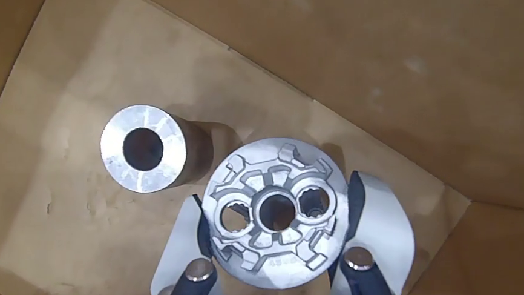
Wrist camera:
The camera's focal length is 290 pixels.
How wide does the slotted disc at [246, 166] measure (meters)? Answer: 0.054 m
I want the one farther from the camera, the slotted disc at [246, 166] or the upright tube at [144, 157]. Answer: the upright tube
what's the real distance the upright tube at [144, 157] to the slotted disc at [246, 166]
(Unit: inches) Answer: 2.3 in
